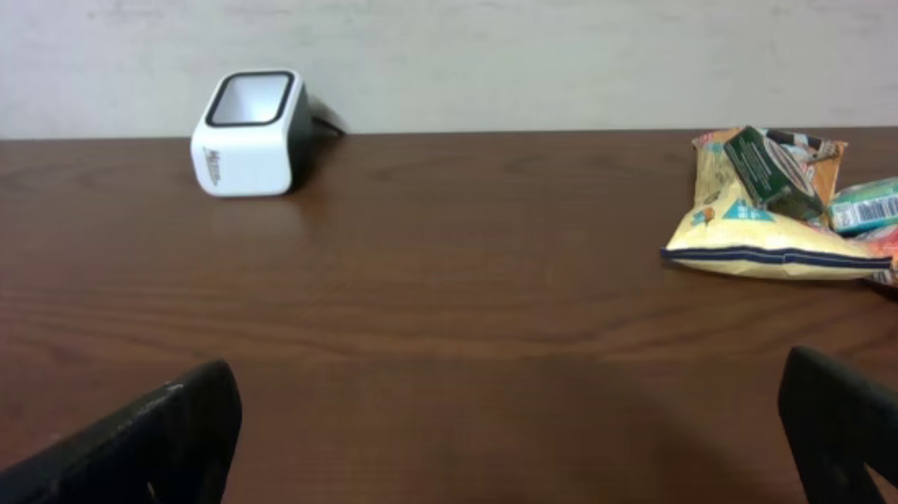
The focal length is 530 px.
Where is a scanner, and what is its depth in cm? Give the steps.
Position in the image: (249, 131)
Edge pixels: (193, 133), (311, 133)
Apparent size = 311 - 193 = 118 px
Physical size ≈ 10.8 cm
Distance from the camera = focal length × physical size / apparent size = 530 × 10.8 / 118 = 48.5 cm
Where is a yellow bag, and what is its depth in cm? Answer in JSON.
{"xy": [766, 229], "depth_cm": 36.0}
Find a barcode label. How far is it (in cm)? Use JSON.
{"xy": [889, 200], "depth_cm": 40.3}
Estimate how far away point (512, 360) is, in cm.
32.1
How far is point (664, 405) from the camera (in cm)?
29.1
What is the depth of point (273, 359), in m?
0.328
